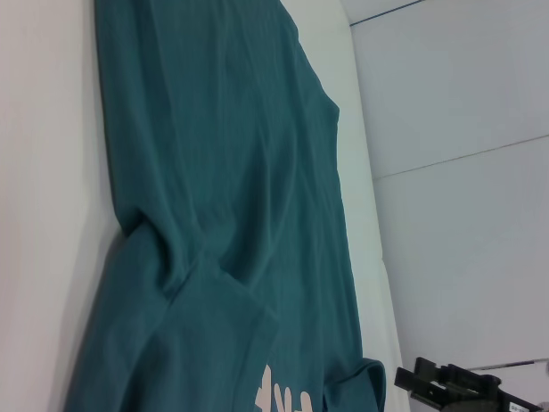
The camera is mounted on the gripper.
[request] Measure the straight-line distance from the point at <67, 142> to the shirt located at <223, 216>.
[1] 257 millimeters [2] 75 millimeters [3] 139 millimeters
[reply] 3
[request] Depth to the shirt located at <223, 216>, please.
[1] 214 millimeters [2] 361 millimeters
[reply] 2
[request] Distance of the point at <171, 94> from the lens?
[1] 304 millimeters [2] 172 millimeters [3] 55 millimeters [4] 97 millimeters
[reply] 1
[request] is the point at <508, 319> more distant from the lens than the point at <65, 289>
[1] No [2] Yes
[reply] 2
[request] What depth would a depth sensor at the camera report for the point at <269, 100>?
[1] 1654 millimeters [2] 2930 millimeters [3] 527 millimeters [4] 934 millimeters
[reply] 3
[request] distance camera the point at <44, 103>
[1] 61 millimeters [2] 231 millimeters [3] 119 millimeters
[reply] 2
